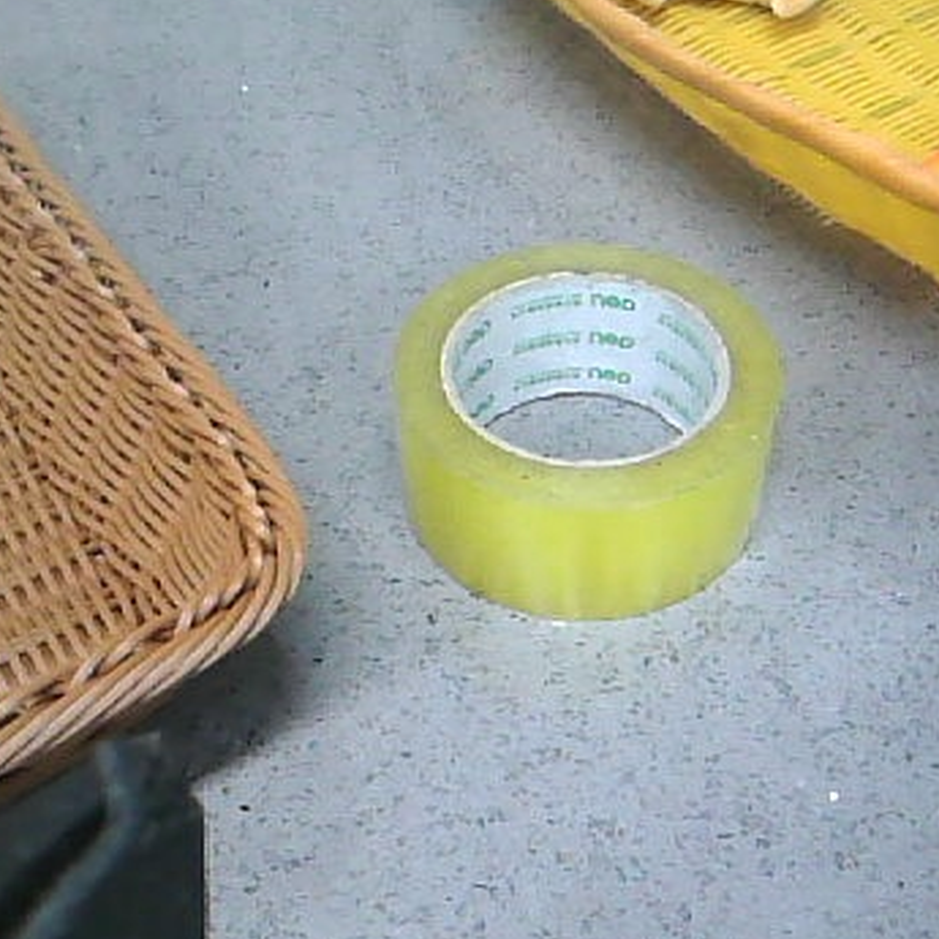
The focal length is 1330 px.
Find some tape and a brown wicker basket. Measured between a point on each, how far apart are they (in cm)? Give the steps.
Tape: pixel (548, 534), depth: about 35.1 cm
Brown wicker basket: pixel (23, 515), depth: about 37.4 cm
Difference across the image: about 14.8 cm
Depth difference = 37.4 - 35.1 = 2.3 cm
Distance = sqrt(difference across the image^2 + depth difference^2) = sqrt(14.8^2 + 2.3^2) = 15.0 cm
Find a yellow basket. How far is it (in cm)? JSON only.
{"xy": [899, 63], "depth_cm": 55.8}
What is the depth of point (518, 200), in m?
0.503
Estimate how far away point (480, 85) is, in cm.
55.3
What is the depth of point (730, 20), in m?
0.575
